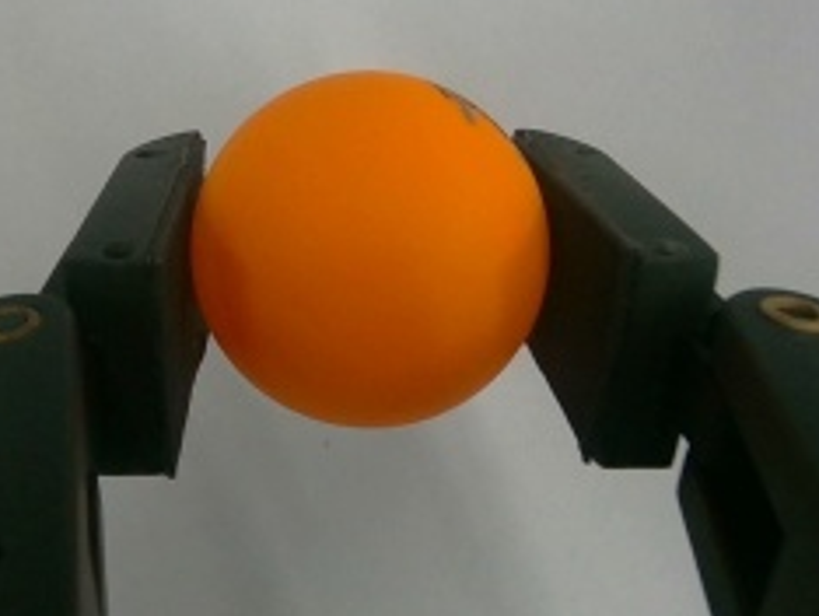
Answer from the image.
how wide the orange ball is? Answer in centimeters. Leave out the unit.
4.2

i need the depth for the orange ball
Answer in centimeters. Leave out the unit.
8.4

